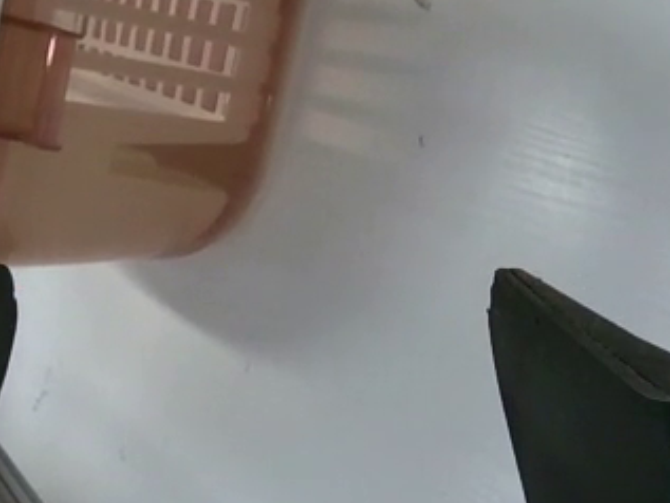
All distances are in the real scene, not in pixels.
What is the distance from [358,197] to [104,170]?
113 mm

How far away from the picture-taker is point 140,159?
0.368m

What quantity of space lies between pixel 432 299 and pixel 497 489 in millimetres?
76

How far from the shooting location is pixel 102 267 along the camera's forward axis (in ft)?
1.799

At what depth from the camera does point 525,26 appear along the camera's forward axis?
314 millimetres

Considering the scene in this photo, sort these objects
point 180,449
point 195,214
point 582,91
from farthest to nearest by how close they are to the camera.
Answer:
point 180,449, point 195,214, point 582,91

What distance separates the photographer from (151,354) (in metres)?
0.500

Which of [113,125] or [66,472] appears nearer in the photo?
[113,125]

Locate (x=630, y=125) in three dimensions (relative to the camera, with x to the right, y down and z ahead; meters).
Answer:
(0.099, -0.043, 0.283)

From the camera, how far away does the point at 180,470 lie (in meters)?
0.471

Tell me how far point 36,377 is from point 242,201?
282mm

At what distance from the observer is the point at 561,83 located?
0.303m

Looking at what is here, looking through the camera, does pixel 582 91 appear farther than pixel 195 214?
No

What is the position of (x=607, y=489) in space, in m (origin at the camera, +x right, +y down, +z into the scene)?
(0.031, 0.027, 0.099)

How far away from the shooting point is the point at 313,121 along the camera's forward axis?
1.315ft

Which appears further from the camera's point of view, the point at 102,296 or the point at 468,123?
the point at 102,296

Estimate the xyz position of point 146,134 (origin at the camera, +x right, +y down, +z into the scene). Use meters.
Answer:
(-0.084, -0.053, 0.364)

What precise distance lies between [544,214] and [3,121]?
202 millimetres

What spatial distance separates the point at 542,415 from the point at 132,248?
0.306 metres

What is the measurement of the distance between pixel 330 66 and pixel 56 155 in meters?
0.140

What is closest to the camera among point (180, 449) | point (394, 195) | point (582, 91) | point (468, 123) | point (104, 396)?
point (582, 91)

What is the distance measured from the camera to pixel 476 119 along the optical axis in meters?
0.330

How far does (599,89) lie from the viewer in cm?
29.1
